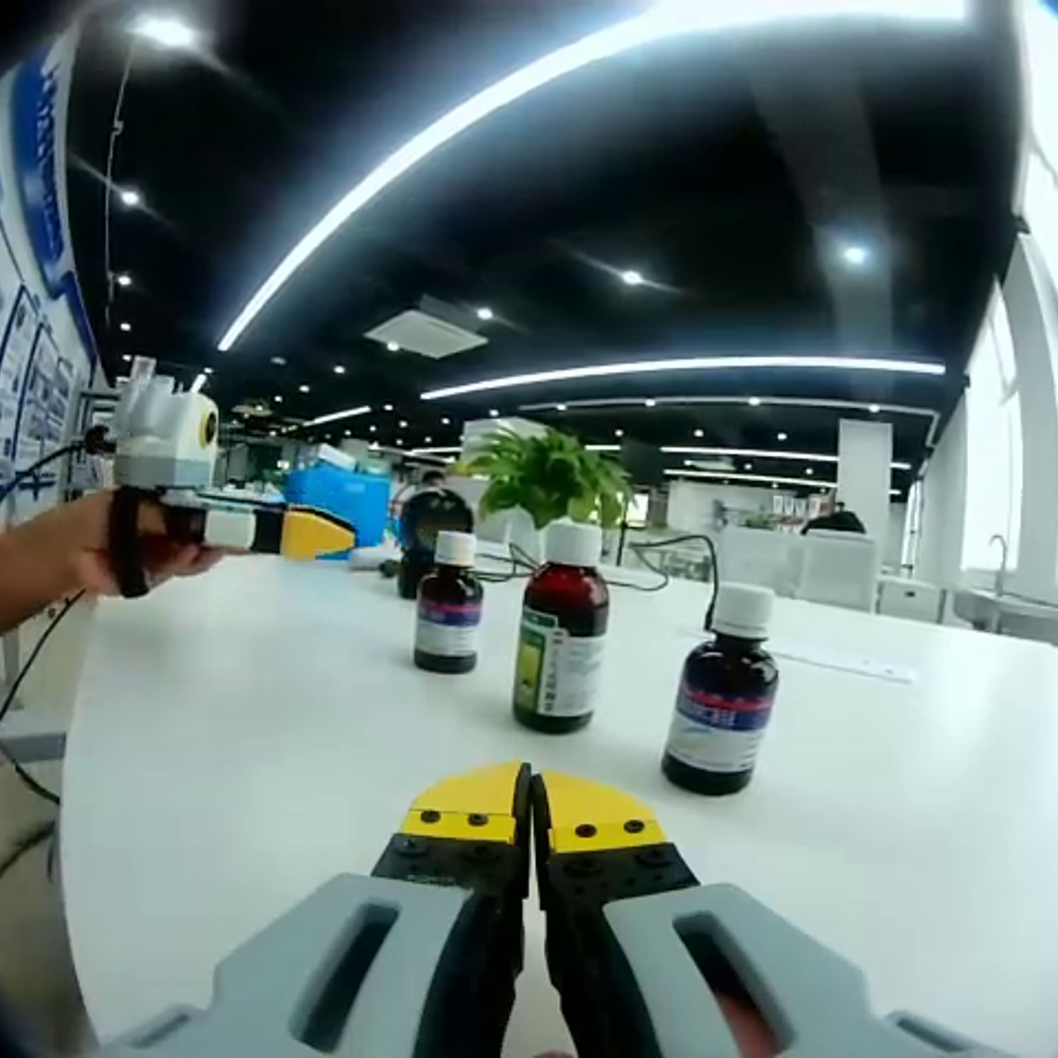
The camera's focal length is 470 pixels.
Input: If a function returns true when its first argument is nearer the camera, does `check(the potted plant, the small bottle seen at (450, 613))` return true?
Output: no
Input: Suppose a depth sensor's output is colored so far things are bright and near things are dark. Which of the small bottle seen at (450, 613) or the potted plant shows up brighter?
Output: the potted plant
